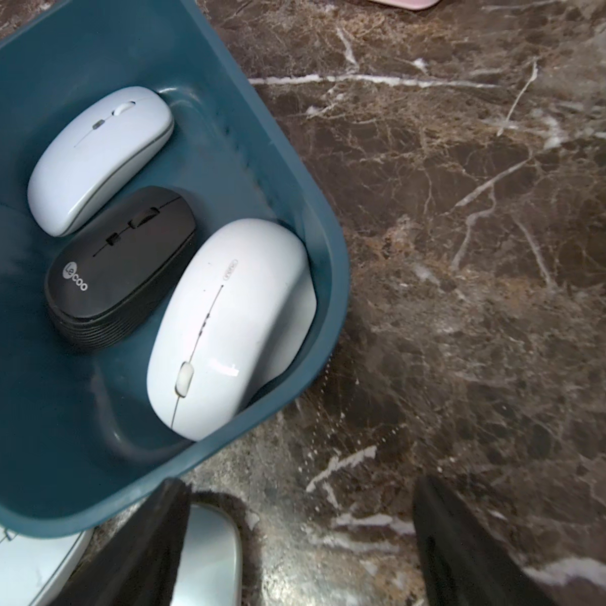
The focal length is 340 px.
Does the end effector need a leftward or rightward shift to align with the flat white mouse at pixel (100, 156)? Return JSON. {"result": "left"}
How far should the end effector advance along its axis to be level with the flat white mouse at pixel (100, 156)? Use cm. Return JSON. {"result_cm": 16.1}
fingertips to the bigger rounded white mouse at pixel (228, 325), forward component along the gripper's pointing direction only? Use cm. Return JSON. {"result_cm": 7.2}
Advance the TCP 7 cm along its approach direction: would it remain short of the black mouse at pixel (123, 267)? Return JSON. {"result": true}
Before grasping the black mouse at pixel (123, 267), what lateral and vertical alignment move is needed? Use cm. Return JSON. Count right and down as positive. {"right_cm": -9.2, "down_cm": -2.4}
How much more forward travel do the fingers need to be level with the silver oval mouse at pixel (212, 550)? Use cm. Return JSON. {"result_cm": 2.4}
